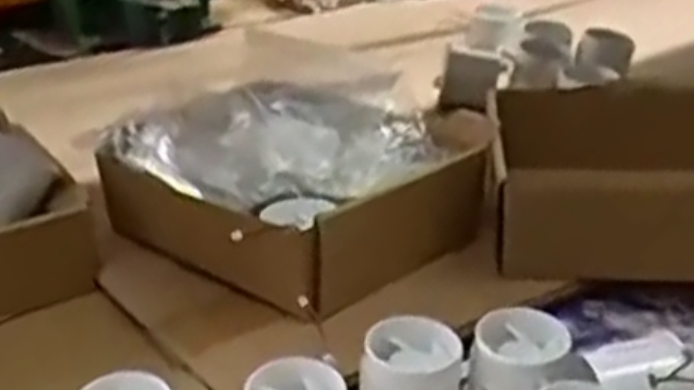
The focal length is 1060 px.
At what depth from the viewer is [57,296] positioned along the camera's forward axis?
0.701m

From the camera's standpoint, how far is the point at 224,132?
0.749 m

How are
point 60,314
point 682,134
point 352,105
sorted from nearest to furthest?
point 60,314
point 352,105
point 682,134

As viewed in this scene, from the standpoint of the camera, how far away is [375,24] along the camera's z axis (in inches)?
48.37

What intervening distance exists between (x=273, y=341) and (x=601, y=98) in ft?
1.250

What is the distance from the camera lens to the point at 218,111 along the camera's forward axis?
76.7 cm

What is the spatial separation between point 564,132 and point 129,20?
48.3 centimetres

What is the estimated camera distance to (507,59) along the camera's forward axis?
3.235 feet

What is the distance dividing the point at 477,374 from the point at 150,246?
0.261m

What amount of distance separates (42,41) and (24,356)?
603 mm

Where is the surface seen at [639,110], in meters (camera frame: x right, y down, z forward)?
(0.234, -0.068, 0.861)

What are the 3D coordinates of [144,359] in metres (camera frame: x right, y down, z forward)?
(-0.120, 0.098, 0.627)

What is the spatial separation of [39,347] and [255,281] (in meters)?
0.145

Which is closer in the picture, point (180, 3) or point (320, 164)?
point (320, 164)

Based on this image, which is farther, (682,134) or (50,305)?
(682,134)

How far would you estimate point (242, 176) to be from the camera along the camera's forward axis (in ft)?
2.366

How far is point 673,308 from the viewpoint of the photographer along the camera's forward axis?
2.304ft

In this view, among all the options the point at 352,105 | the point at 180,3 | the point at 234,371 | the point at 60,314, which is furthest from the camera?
the point at 180,3

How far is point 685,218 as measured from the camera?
69.1 centimetres

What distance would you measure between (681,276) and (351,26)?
60.7 cm

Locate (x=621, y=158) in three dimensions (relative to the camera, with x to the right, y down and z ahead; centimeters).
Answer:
(22.7, -3.1, 89.2)

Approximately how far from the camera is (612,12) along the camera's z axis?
1.347m

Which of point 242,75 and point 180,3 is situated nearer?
point 242,75
